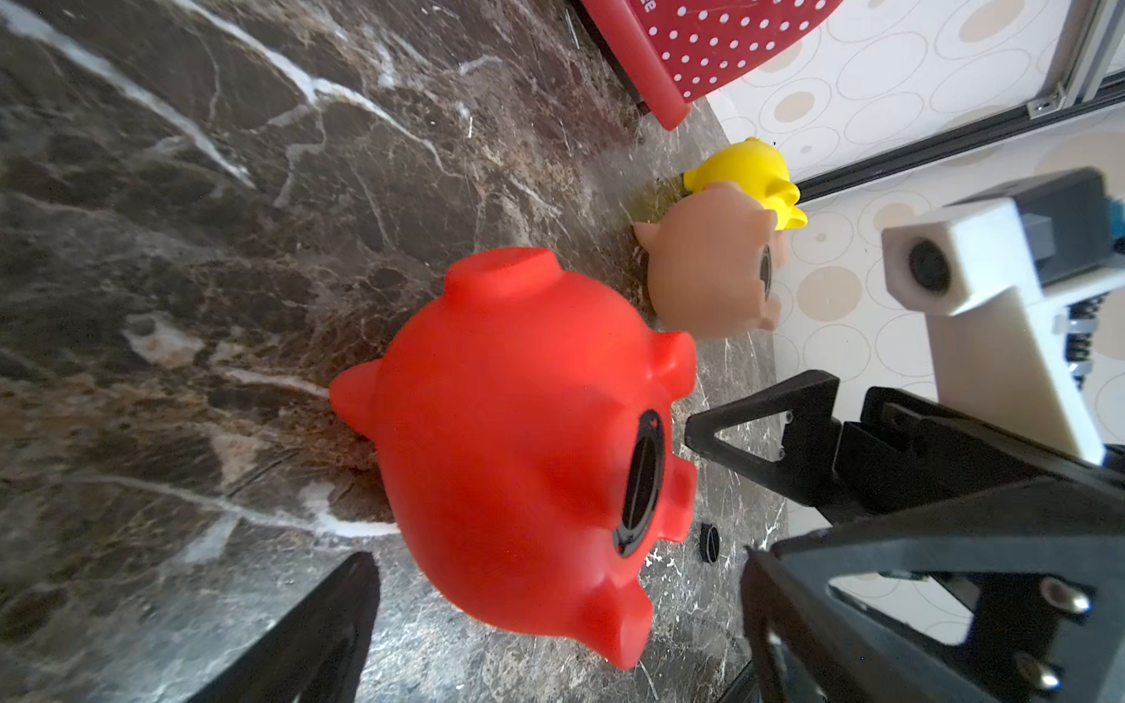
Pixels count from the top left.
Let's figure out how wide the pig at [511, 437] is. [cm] Around 12.3 cm across.
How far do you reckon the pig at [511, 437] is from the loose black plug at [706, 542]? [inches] Approximately 14.4 in.
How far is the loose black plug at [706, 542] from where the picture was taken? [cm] The camera is 38.6 cm from the loose black plug at [706, 542].
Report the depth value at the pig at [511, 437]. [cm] Approximately 9.7 cm.
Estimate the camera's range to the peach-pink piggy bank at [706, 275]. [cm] Its depth is about 29.7 cm.
